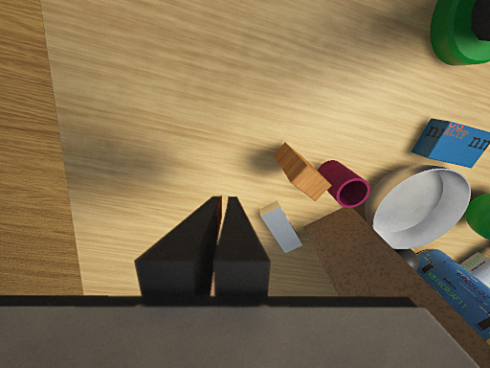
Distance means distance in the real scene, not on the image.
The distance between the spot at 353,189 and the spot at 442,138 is 108 mm.
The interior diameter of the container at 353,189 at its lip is 29 mm.
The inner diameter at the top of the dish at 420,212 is 116 mm.
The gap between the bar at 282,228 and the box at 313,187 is 46 mm.
